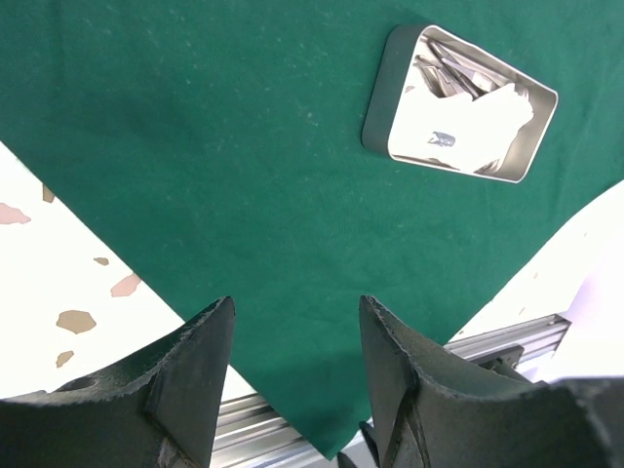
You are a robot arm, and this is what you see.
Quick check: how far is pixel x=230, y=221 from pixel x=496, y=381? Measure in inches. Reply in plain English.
Pixel x=230, y=221 and pixel x=496, y=381 sit about 8.0 inches from each other.
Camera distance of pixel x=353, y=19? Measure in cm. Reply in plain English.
The depth of pixel x=353, y=19 is 23.5 centimeters.
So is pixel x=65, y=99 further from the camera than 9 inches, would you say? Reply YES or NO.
NO
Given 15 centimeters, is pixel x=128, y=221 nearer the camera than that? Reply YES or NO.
NO
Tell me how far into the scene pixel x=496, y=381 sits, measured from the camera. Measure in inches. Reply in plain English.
The range from the camera to pixel x=496, y=381 is 2.7 inches.
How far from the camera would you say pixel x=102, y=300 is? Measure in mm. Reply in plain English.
From the lens, pixel x=102, y=300 is about 223 millimeters away.
